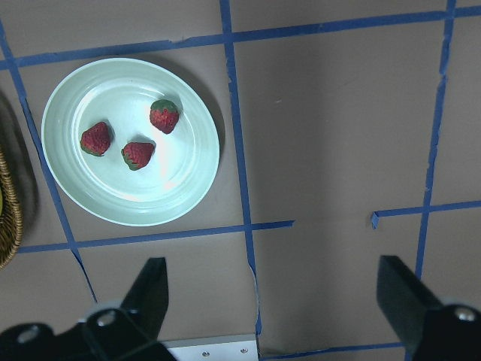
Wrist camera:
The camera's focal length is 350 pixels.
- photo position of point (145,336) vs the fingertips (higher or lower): Lower.
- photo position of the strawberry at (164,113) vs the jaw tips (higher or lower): Higher.
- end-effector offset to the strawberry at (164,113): Left 10 centimeters, up 6 centimeters and forward 23 centimeters.
